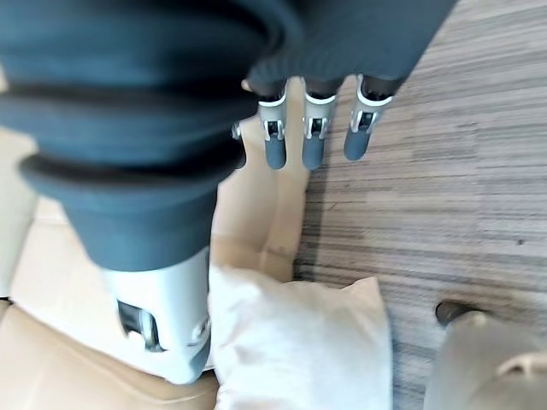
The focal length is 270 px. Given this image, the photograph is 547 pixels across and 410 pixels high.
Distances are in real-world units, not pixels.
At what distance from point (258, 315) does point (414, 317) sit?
15.41 inches

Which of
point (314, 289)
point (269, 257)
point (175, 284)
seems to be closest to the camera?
point (175, 284)

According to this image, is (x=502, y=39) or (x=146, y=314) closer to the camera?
(x=146, y=314)

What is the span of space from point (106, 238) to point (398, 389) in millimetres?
672

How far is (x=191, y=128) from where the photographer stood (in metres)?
0.06

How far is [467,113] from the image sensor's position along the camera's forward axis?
0.63m

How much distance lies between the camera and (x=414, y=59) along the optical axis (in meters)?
0.07

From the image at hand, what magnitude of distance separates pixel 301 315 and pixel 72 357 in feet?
1.39

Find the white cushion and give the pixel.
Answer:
(302, 346)

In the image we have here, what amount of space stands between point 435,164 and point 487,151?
0.325ft

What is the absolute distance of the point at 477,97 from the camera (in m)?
0.63

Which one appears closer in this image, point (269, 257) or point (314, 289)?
point (314, 289)

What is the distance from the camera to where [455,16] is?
2.295 ft

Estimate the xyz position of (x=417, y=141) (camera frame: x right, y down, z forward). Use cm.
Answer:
(38.2, -19.2, 66.4)

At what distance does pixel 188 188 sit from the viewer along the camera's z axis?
6.4 centimetres

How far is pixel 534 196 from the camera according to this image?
0.53 m

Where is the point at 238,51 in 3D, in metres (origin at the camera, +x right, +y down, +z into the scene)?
(-0.005, -0.034, 0.055)

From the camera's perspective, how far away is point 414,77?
27.97 inches
